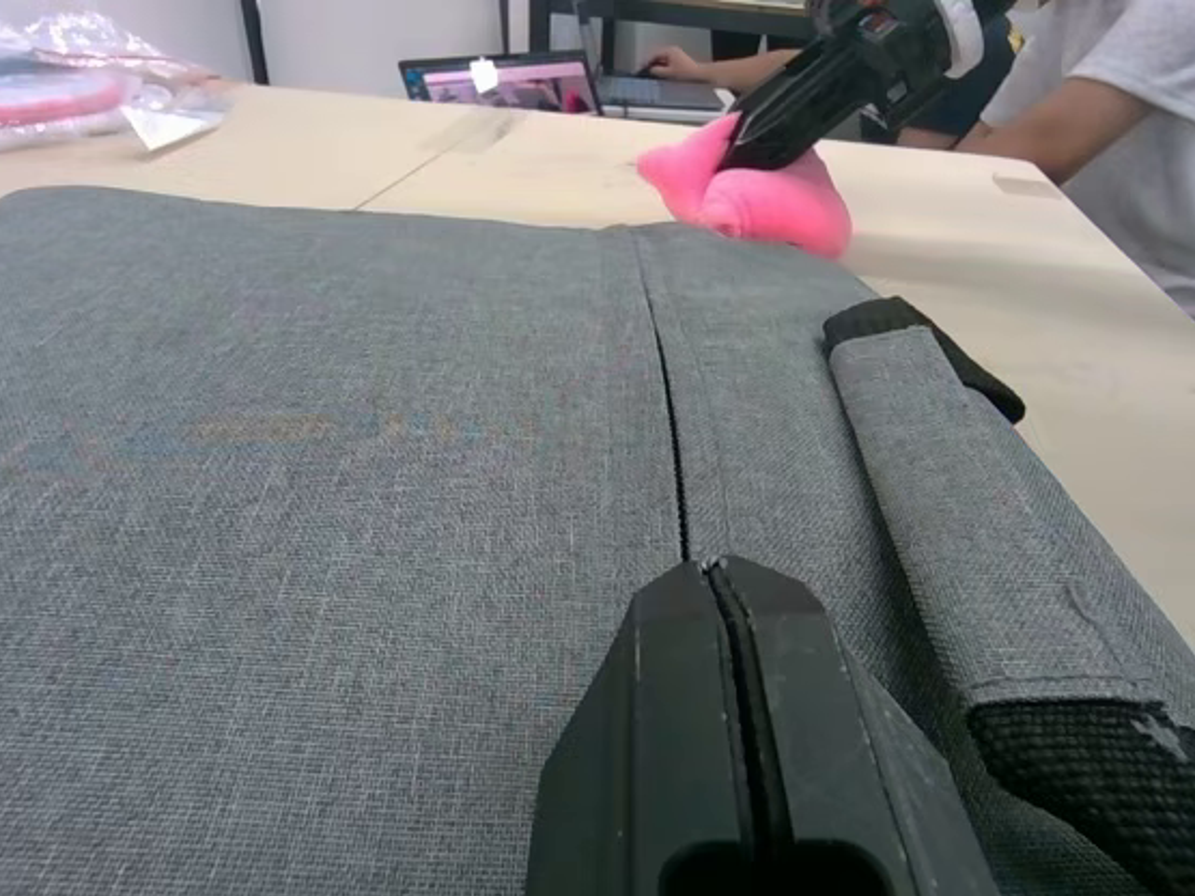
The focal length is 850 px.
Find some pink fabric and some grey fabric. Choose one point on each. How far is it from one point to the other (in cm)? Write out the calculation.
Pink fabric: pixel (789, 205), depth: about 33.8 cm
Grey fabric: pixel (319, 505), depth: about 12.5 cm
Offset in the image plane: about 16.1 cm
Depth offset = 33.8 - 12.5 = 21.3 cm
Total distance = sqrt(offset in the image plane^2 + depth offset^2) = sqrt(16.1^2 + 21.3^2) = 26.7 cm
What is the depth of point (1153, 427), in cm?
29.3
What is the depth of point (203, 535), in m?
0.118
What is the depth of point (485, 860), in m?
0.087
